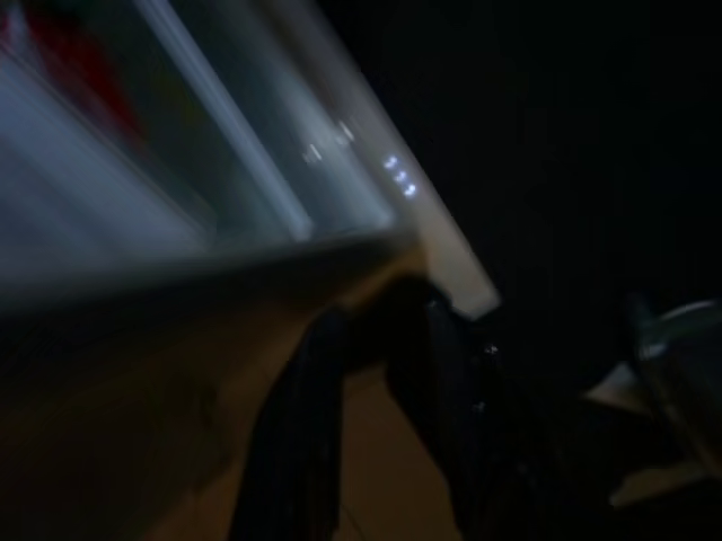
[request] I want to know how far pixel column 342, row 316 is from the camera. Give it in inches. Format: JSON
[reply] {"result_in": 4.0}
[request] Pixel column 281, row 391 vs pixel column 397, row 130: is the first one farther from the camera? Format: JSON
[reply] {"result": false}
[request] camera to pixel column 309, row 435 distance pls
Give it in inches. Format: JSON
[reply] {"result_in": 2.8}
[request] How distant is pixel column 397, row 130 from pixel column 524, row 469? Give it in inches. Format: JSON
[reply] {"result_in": 27.2}
